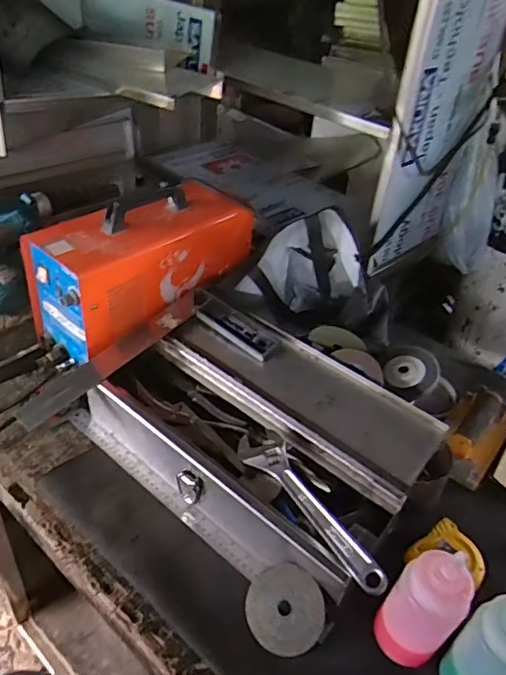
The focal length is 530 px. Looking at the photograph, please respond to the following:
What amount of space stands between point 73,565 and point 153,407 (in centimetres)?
21.9

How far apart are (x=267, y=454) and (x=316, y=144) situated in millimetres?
1213

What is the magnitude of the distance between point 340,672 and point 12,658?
42.77 inches

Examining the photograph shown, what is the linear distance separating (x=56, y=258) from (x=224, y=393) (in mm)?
313

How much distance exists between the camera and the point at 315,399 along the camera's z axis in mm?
759

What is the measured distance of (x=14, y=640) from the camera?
1.35m

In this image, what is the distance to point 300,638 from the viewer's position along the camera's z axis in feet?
1.96

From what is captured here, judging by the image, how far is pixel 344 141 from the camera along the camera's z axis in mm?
1565

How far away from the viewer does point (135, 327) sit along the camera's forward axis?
0.90 m

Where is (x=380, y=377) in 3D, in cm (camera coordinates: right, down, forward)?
(18.1, 5.6, 76.4)

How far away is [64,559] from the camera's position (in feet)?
2.21

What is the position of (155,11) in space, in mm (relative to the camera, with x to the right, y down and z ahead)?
(-209, -703, 1103)

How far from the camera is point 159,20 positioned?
3.626 ft

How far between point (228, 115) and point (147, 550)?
155.5cm

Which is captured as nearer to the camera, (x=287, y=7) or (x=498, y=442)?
(x=498, y=442)

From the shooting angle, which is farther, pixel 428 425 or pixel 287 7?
pixel 287 7

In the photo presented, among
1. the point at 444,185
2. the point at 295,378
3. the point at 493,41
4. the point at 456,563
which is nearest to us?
the point at 456,563

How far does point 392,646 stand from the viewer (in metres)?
0.60

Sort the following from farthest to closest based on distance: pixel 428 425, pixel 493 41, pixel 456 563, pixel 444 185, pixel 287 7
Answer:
pixel 287 7 → pixel 444 185 → pixel 493 41 → pixel 428 425 → pixel 456 563

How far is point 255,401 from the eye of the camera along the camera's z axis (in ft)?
2.53

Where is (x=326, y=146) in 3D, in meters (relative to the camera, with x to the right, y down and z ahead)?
(0.226, -0.588, 1.602)

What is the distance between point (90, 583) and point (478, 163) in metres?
0.97

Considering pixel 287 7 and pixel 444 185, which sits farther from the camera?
pixel 287 7
